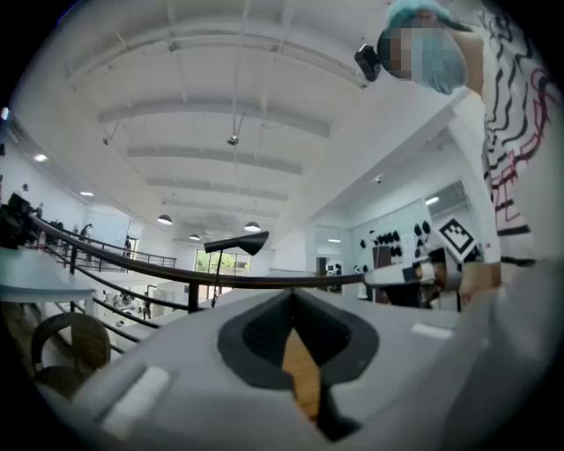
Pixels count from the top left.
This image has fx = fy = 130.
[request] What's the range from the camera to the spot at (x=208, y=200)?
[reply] 484 centimeters.
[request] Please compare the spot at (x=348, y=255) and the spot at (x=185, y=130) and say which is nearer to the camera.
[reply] The spot at (x=185, y=130).
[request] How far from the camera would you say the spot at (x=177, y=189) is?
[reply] 403 centimeters.
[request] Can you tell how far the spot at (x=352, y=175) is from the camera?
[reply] 198 centimeters.
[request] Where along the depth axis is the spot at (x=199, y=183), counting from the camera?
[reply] 417 centimeters.
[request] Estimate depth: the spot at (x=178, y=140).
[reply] 249 centimeters.
